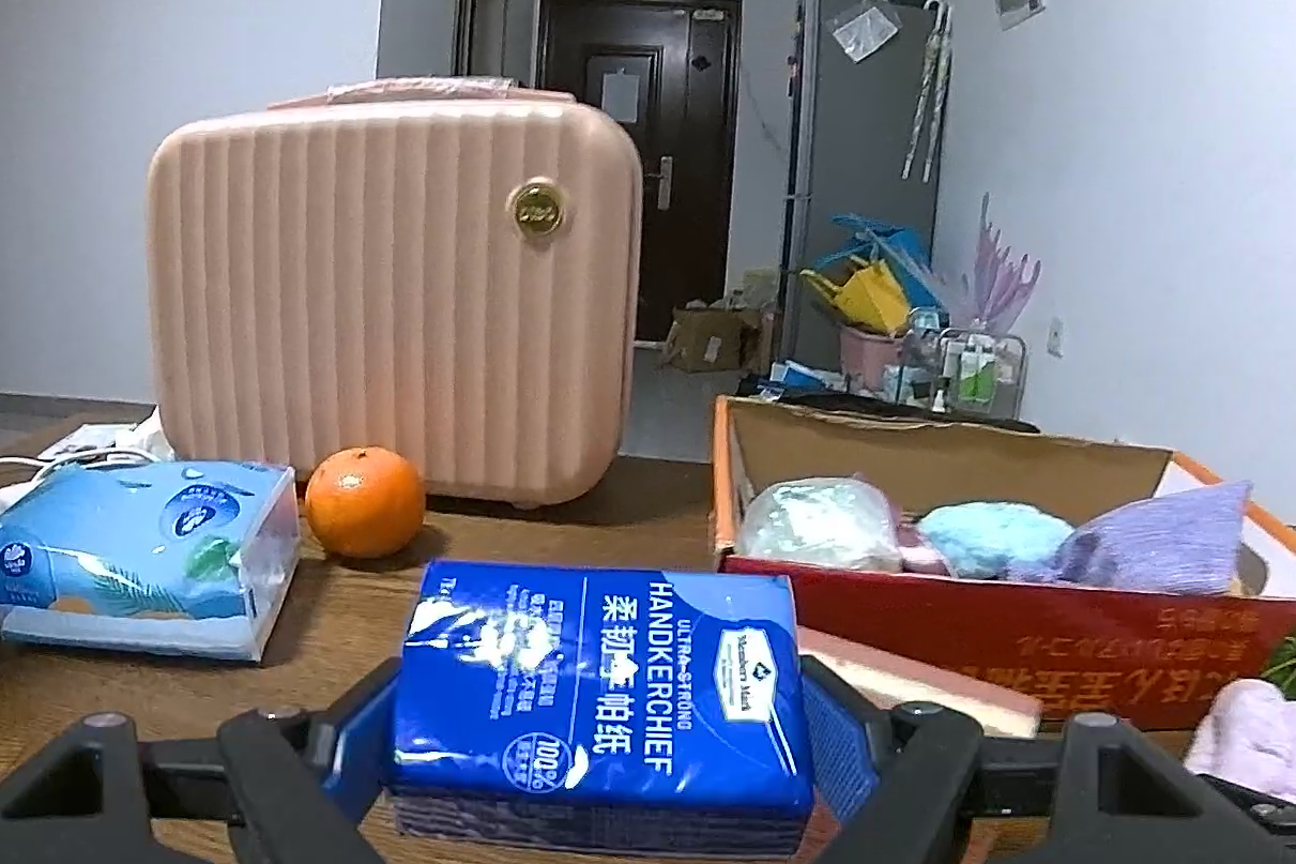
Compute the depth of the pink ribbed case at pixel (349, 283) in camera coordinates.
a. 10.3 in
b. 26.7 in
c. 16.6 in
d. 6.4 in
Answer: c.
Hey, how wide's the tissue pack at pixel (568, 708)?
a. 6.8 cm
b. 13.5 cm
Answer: a.
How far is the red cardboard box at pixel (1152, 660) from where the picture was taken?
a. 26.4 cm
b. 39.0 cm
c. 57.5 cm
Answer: a.
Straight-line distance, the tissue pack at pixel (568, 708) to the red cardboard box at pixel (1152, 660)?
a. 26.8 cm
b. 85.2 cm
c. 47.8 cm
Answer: a.
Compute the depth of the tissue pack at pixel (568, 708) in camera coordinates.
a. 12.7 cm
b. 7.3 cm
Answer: a.
